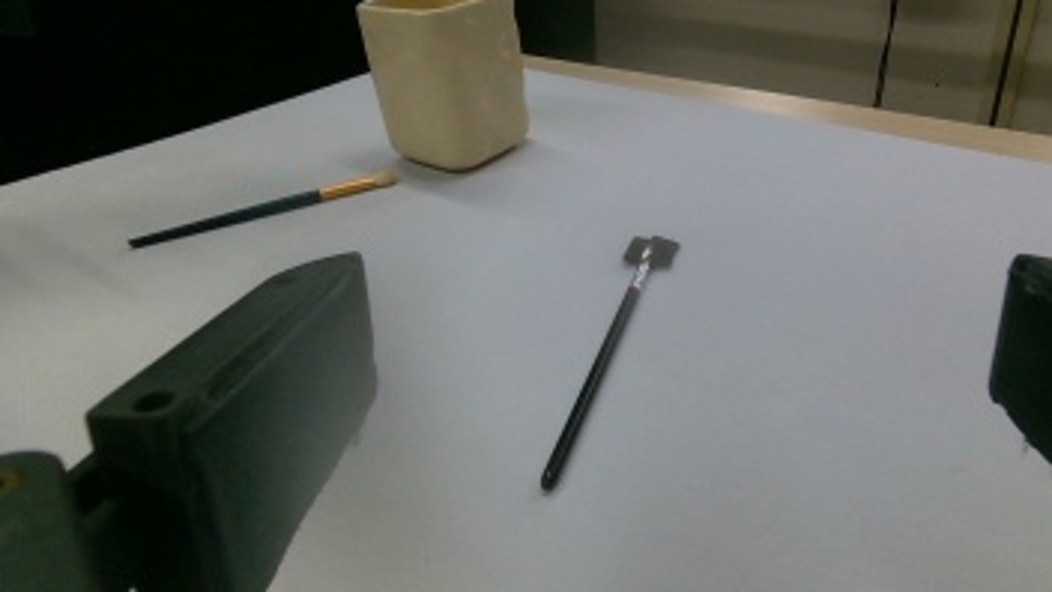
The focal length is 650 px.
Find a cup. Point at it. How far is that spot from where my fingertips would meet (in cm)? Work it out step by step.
Where the fingertips would meet: at (674, 282), depth ≈ 11.2 cm
Cup: at (437, 28), depth ≈ 39.4 cm
Forward = object depth - fingertip depth = 39.4 - 11.2 = 28.2 cm
Right of the fingertips ≈ -12.1 cm
Down from the fingertips ≈ -13.4 cm
Straight-line distance = √(forward² + right² + down²) = √(28.2² + (-12.1)² + (-13.4)²) = 33.5 cm
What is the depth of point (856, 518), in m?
0.203
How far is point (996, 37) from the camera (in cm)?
131.9
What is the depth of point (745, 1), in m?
1.561
